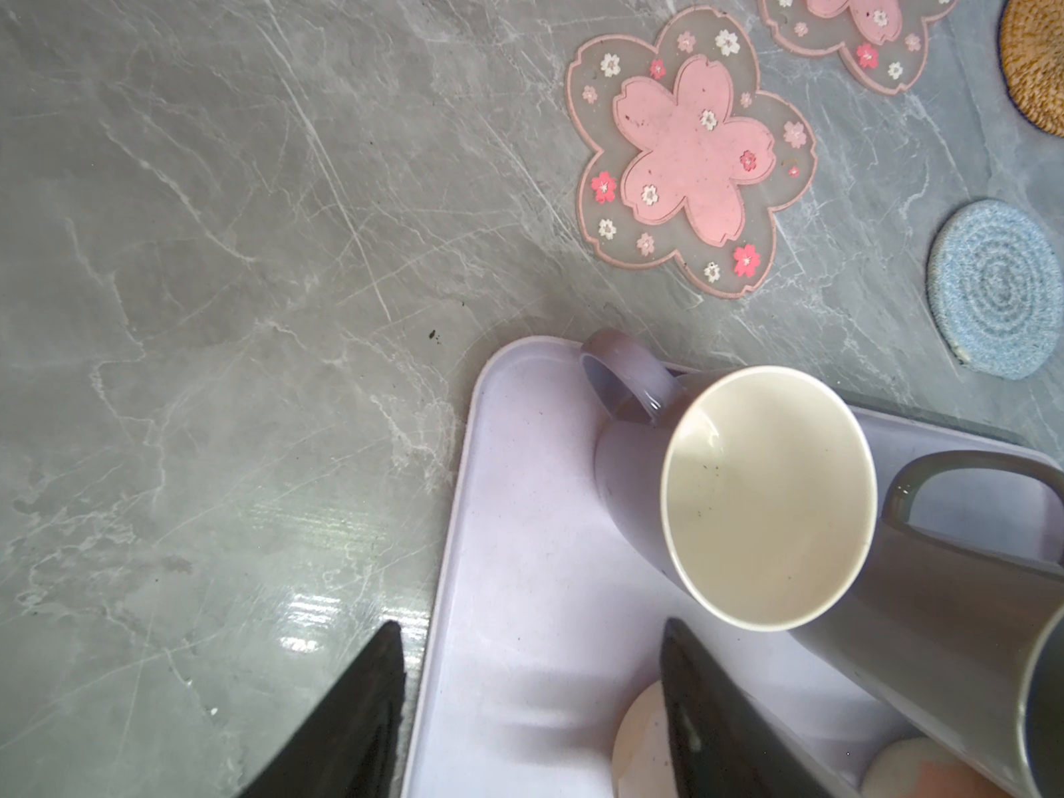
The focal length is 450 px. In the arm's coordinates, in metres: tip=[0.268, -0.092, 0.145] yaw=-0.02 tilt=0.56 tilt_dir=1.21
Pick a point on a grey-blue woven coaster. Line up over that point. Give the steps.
Grey-blue woven coaster: at (995, 278)
Going straight down, the gripper lands at: (476, 518)
Gap right in the image ≈ 0.329 m
Gap up in the image ≈ 0.127 m
Image right, in the arm's axes = (cos(yaw), sin(yaw)) = (cos(-0.02), sin(-0.02)) = (1.000, -0.020)
Image up, in the arm's axes = (-sin(yaw), cos(yaw)) = (0.020, 1.000)
Move = gap right * image right + gap up * image up = 0.329 * (1.000, -0.020) + 0.127 * (0.020, 1.000) = (0.332, 0.120) m
Goal = tip + move = (0.268, -0.092) + (0.332, 0.120) = (0.600, 0.028) m
Length of the move = sqrt(0.332^2 + 0.120^2) = 0.353 m
Already lined up (within 0.02 m)? 0.353 >= 0.02, so no
